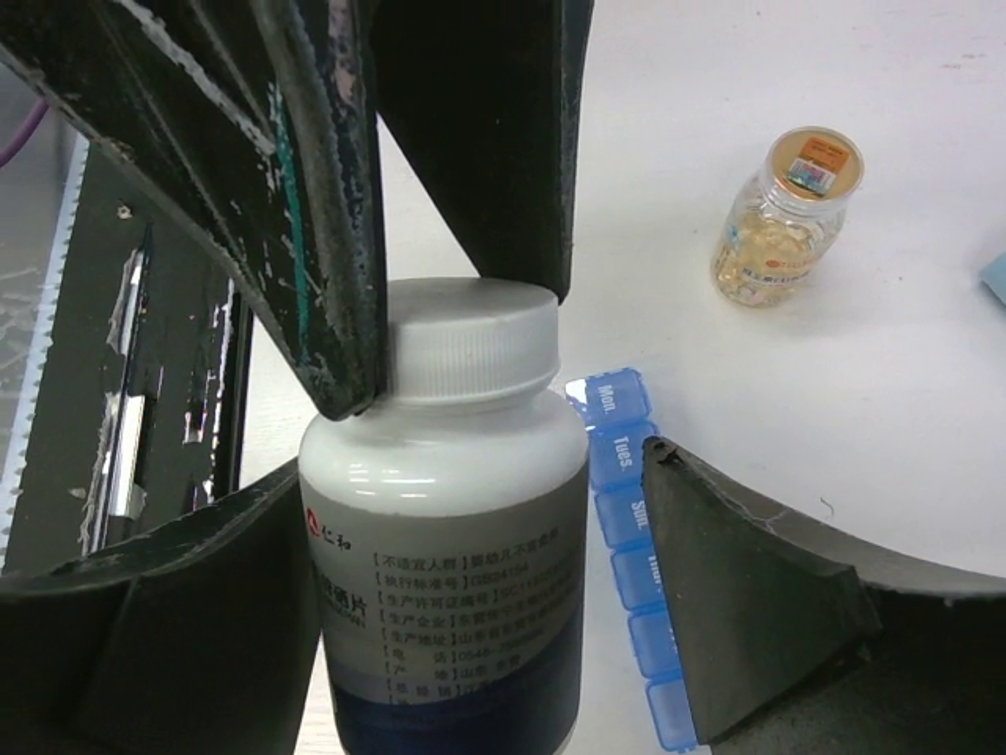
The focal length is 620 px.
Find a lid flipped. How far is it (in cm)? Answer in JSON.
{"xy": [815, 164], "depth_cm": 25.9}
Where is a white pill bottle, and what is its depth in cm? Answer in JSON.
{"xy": [445, 496], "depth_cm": 8.4}
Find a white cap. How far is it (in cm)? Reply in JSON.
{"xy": [473, 338], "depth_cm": 8.3}
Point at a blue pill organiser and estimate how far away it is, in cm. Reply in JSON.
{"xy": [613, 401], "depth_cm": 30.6}
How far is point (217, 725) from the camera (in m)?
0.082
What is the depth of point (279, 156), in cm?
7.0
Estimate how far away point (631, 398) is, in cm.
30.5
